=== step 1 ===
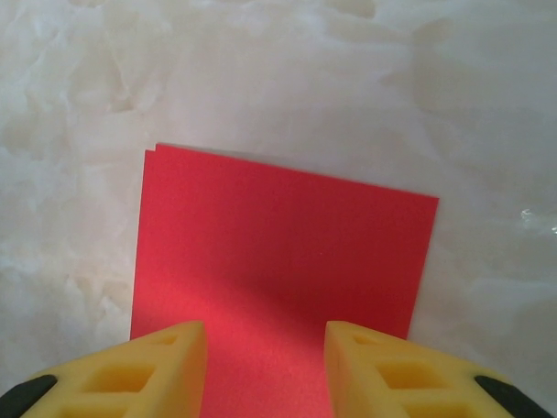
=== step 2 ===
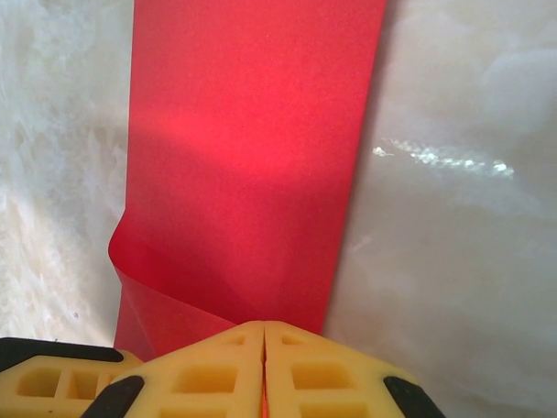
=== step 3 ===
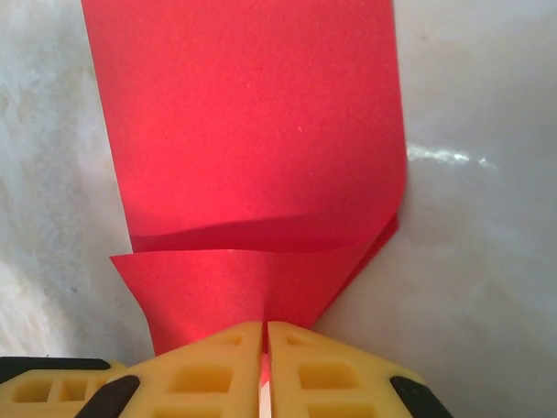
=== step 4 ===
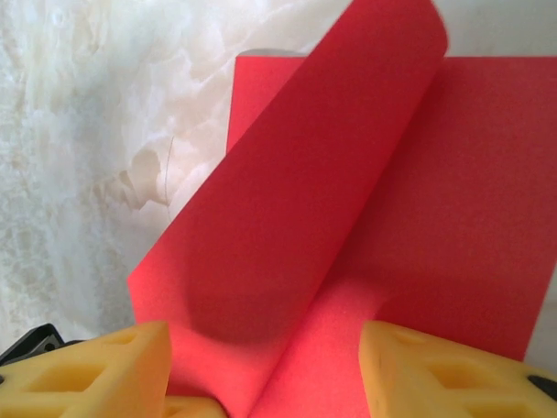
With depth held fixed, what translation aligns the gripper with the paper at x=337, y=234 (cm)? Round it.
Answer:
Right: 2 cm; up: 3 cm.
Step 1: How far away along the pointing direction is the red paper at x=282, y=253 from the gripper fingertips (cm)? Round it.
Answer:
2 cm.
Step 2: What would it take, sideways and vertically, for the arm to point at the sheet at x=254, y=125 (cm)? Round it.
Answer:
Left: 0 cm; up: 5 cm.
